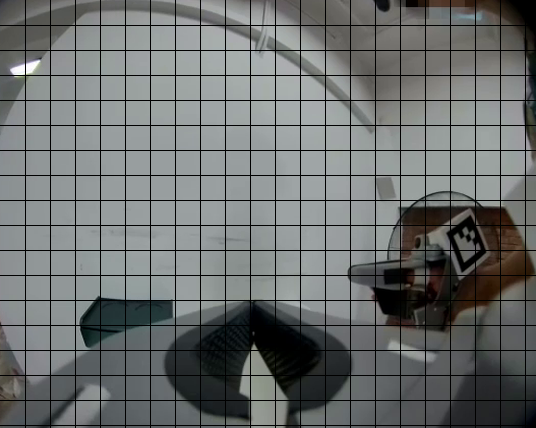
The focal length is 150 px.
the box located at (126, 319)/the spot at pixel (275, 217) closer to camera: The box located at (126, 319)
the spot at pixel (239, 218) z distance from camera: 52cm
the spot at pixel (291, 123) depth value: 69cm
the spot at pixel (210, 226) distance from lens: 46cm
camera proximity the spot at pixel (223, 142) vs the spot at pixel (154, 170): The spot at pixel (154, 170)
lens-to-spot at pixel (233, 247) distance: 50cm
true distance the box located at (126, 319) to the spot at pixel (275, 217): 58cm
